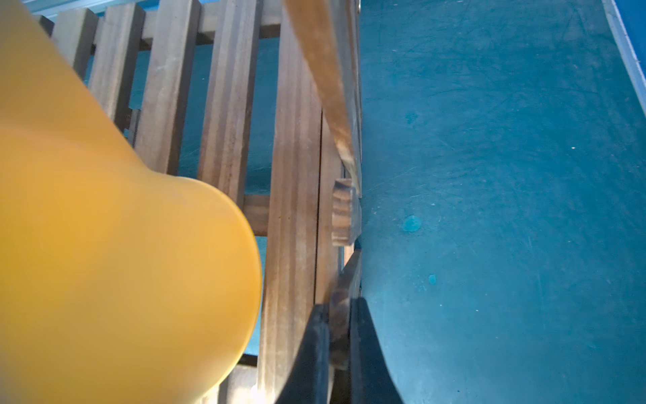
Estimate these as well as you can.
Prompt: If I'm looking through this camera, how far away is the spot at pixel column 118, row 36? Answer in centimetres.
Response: Approximately 13.7 centimetres.

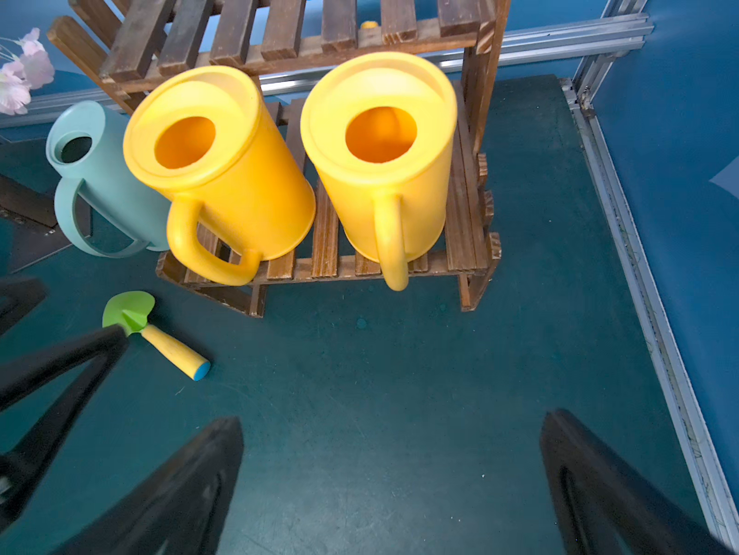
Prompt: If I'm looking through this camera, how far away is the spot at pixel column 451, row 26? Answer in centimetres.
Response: Approximately 19.1 centimetres.

